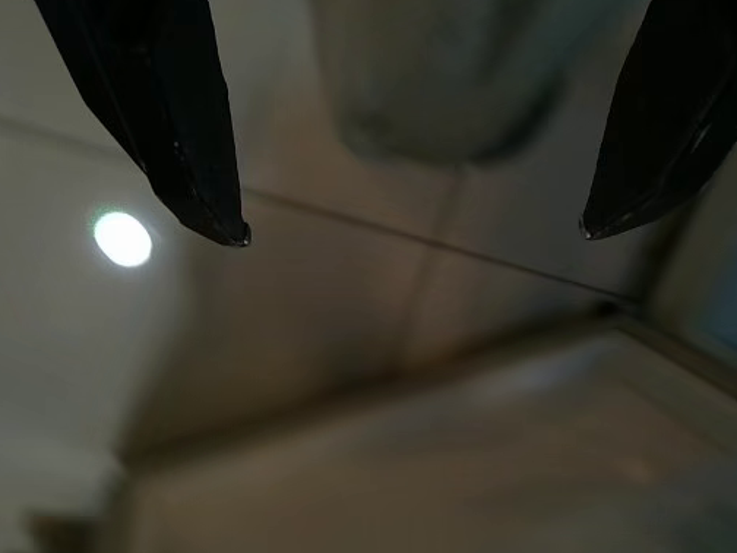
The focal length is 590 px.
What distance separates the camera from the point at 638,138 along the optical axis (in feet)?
0.315

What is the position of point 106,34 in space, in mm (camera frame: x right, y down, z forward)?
(-30, -27, 67)

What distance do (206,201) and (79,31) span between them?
3.2 cm

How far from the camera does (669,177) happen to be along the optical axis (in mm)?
92

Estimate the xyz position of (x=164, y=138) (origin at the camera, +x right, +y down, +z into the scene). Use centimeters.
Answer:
(-2.7, -1.9, 8.0)

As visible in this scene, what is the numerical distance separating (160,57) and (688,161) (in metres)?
0.075

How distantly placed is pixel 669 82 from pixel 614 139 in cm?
1.9

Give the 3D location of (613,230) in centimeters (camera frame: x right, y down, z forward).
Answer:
(4.6, -0.9, 11.3)

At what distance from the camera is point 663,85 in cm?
8.8

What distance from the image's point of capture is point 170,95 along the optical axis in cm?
7.6

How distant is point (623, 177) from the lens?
0.103 meters

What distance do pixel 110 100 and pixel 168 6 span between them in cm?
1.4

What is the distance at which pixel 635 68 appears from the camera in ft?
0.315

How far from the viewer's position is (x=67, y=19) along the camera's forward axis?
6.8 cm

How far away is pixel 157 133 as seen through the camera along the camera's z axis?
3.13 inches

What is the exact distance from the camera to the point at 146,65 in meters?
0.070
